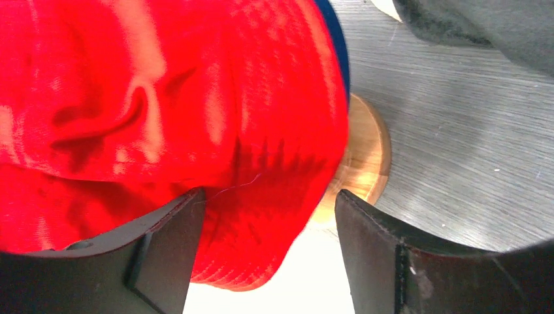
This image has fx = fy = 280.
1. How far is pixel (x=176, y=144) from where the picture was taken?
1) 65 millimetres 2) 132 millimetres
2
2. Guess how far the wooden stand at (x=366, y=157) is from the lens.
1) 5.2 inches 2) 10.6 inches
2
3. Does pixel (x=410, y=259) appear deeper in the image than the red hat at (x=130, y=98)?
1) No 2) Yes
1
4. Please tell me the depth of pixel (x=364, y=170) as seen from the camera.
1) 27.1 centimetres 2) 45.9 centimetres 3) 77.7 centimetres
1
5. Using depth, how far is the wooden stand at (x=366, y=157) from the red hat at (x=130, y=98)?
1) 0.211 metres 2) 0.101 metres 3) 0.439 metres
1
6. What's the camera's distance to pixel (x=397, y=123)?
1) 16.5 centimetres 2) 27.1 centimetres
2
